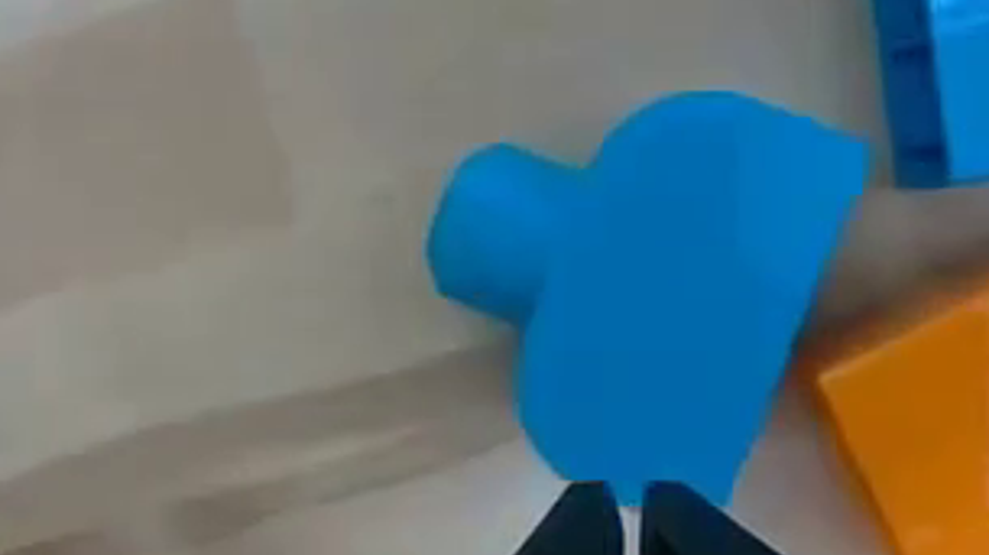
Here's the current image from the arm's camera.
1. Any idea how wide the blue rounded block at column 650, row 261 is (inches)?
About 2.3 in
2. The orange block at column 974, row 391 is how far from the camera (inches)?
About 6.1 in
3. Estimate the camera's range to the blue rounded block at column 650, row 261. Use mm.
About 156 mm
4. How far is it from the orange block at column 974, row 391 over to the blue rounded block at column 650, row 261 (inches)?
About 2.0 in
